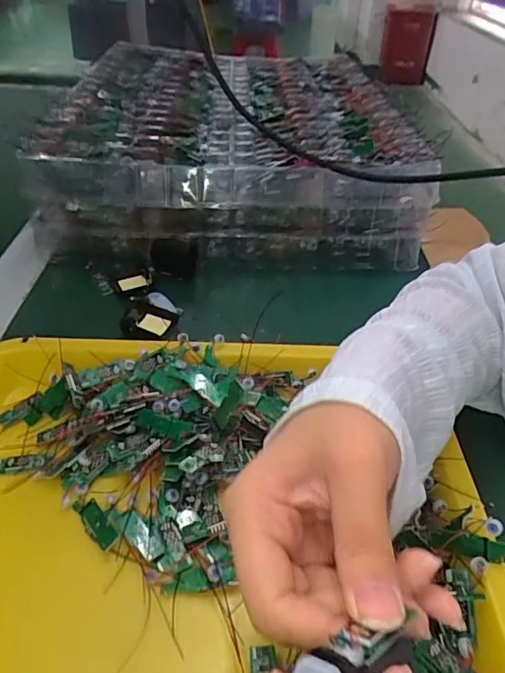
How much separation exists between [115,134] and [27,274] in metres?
0.170

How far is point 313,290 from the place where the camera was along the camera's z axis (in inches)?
20.16

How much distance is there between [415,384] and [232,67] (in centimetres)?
77.7

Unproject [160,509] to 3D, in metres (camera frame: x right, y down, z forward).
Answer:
(-0.055, 0.103, 0.303)

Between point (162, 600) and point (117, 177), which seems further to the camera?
point (117, 177)

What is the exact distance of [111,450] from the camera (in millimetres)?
325

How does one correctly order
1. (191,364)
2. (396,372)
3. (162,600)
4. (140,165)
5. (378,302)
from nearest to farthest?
(396,372) < (162,600) < (191,364) < (140,165) < (378,302)

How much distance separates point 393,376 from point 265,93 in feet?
2.099

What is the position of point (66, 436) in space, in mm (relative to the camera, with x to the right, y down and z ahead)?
(-122, 66, 336)

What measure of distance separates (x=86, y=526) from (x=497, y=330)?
0.274 meters

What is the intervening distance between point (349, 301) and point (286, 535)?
0.358 meters

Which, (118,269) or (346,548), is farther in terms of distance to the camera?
(118,269)

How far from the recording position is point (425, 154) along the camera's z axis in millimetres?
486

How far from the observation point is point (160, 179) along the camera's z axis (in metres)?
0.467

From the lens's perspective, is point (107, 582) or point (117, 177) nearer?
point (107, 582)

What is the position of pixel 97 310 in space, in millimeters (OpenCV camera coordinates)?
(-145, -24, 476)

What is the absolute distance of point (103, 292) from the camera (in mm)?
490

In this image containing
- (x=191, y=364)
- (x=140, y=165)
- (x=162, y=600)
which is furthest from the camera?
(x=140, y=165)

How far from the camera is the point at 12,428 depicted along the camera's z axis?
0.348 meters

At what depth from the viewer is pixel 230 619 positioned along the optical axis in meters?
0.255

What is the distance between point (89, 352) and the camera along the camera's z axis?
0.375m

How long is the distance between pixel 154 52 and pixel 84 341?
0.611 metres

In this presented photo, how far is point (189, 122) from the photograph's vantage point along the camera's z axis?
610 millimetres
